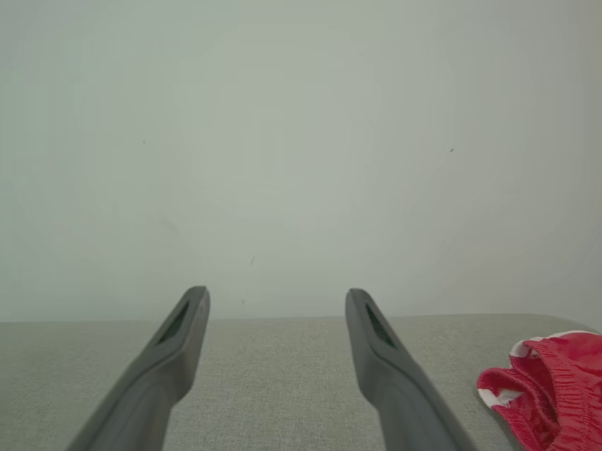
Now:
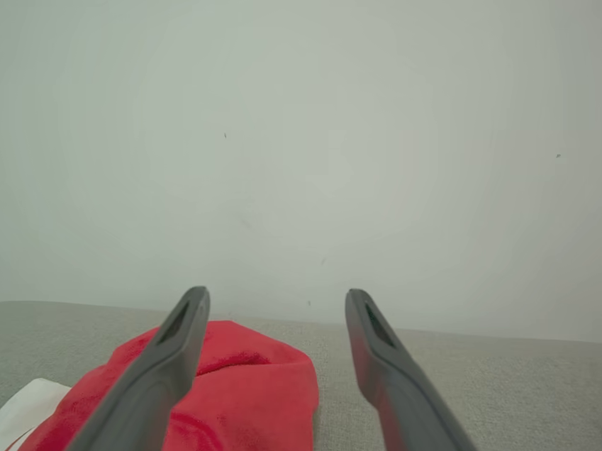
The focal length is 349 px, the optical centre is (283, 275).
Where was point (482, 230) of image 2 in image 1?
[393, 221]
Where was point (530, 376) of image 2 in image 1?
[421, 347]
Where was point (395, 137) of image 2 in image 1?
[308, 140]
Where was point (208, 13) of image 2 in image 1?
[118, 25]
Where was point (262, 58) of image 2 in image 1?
[175, 68]
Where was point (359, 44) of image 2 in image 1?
[266, 53]
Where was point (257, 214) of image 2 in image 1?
[185, 219]
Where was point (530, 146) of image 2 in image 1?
[427, 143]
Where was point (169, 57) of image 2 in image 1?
[82, 68]
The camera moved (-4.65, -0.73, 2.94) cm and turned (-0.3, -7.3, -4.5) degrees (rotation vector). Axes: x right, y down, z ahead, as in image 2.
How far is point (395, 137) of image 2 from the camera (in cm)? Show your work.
Same point in image 1: (308, 140)
Lens distortion: small
Without the rotation = (308, 140) rotated by (0.3, 7.3, 4.5) degrees = (364, 139)
Shift in x = 364 - 395 = -31 px
Pixels from centre = 364 - 283 = 81 px
Depth = (focal length * move right - pixels from centre * move ahead) / shift = (349 * (-4.65) - 81 * 2.94) / (-31) = (-1622.85 - 238.14) / (-31) = -1860.99 / (-31) = 60.0 cm
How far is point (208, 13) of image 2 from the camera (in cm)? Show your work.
Same point in image 1: (118, 25)
Lens distortion: too large to triangulate
Depth ≈ 59.6 cm
